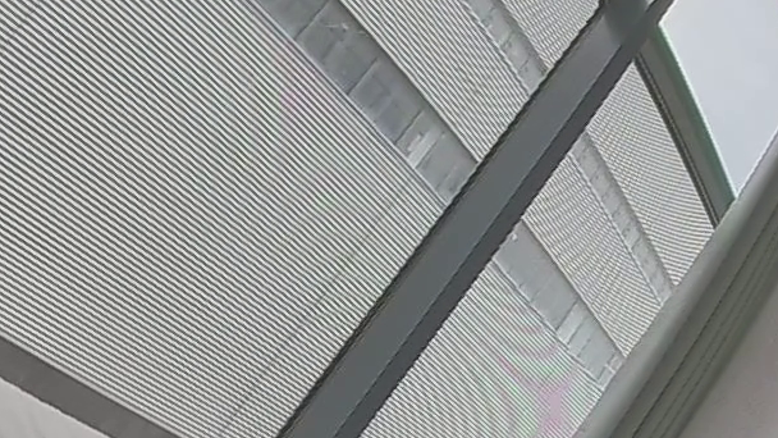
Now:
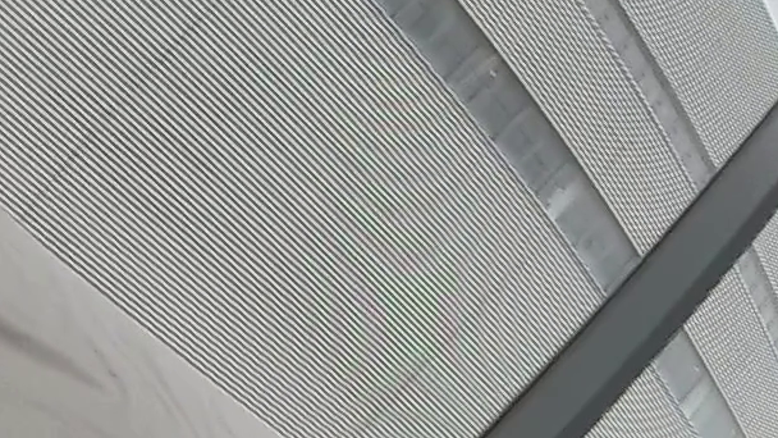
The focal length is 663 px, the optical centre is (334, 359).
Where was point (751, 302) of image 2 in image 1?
[541, 255]
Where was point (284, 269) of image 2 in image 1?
[90, 286]
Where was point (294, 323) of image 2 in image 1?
[107, 331]
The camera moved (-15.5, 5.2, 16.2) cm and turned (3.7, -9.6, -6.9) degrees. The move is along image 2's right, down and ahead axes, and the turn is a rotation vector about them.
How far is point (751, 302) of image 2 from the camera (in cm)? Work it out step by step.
Match in image 1: (541, 255)
Lens distortion: too large to triangulate
Depth by eye: about 141.1 cm
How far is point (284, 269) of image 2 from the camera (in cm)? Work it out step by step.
Match in image 1: (90, 286)
Lens distortion: too large to triangulate
Depth by eye: about 110.8 cm
